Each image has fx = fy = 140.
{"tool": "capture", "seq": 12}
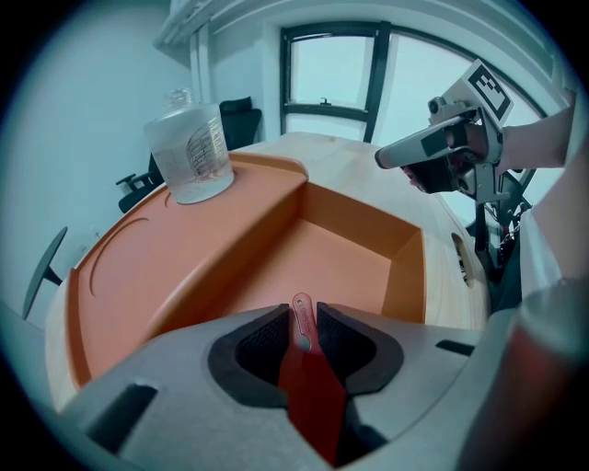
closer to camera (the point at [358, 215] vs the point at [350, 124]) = point at [358, 215]
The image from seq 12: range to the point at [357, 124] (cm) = 102
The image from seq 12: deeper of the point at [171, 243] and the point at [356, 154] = point at [356, 154]
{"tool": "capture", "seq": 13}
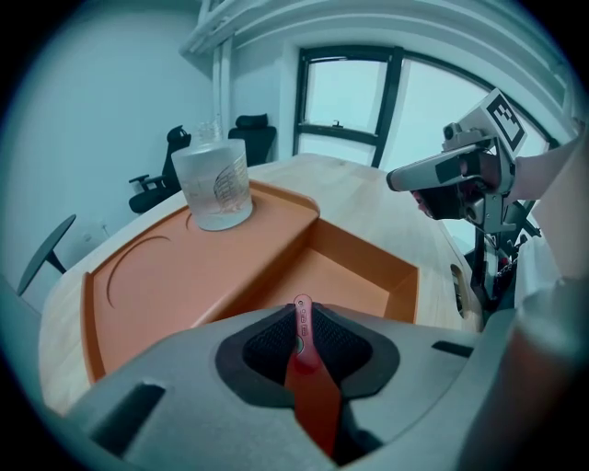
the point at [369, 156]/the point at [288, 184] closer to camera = point at [288, 184]
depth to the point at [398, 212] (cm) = 33
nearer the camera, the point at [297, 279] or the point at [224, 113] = point at [297, 279]
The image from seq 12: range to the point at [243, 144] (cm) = 108
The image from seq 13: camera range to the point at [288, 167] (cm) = 53
